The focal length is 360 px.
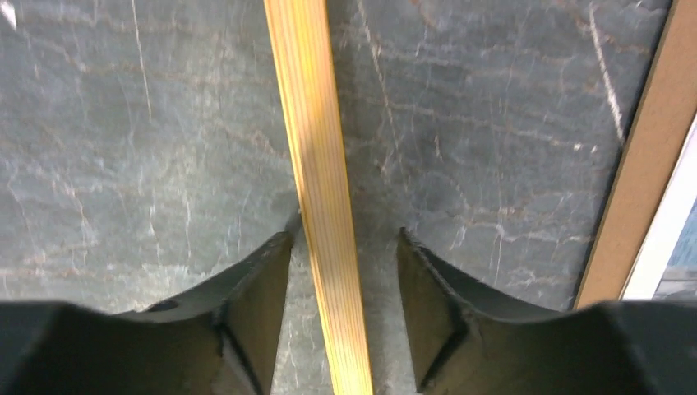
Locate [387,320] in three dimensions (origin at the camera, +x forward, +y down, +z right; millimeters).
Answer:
(171, 58, 20)

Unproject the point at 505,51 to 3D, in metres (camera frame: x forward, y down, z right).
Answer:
(0.128, -0.053, 0.057)

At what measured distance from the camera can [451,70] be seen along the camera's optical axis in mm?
130

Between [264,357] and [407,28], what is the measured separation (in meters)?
0.116

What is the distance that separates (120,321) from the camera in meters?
0.041

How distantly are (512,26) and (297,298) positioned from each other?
14.1 cm

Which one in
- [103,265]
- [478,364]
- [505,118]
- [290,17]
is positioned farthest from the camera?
[103,265]

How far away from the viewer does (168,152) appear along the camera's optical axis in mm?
140

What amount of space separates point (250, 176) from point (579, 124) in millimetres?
131

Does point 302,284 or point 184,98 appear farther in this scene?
point 302,284

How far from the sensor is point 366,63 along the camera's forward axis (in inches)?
5.07

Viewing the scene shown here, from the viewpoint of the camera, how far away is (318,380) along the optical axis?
18.4 cm

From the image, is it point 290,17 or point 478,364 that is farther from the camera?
point 290,17

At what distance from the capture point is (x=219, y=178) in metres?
0.144

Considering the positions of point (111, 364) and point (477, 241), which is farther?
point (477, 241)

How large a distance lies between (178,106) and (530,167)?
0.140m

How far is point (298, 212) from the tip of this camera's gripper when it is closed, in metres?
0.022

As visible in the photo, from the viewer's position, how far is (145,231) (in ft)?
0.498

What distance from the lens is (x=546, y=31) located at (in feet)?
0.412

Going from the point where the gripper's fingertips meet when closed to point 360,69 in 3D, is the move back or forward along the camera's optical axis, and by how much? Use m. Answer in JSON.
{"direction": "back", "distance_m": 0.020}

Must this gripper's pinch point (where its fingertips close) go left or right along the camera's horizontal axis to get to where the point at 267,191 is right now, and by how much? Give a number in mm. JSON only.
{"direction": "left", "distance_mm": 31}

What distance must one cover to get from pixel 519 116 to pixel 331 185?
0.252 ft

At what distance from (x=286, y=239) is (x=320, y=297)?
0.038 m

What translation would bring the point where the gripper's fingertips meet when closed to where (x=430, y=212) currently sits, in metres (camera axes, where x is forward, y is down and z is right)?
(0.001, -0.011, 0.037)

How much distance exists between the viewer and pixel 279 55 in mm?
121

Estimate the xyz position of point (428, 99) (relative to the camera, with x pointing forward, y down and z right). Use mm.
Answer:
(134, -37, 31)

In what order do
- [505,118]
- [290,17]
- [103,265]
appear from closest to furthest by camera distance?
[290,17]
[505,118]
[103,265]
